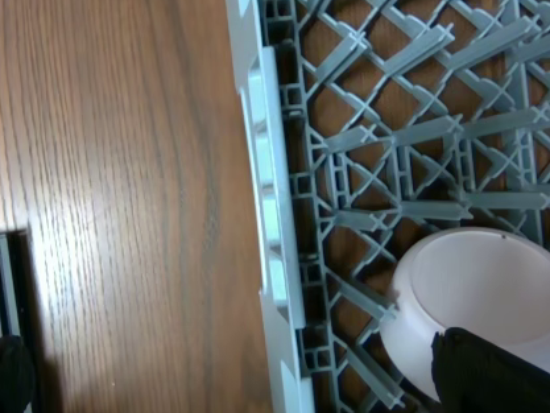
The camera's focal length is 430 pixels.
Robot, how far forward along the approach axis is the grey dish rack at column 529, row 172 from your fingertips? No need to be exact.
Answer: Approx. 24 centimetres.
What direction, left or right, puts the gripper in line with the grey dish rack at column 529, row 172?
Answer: For the grey dish rack at column 529, row 172, it's right.
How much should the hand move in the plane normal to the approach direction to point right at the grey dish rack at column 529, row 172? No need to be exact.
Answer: It's 23 centimetres to the right and 5 centimetres down in the gripper's frame.
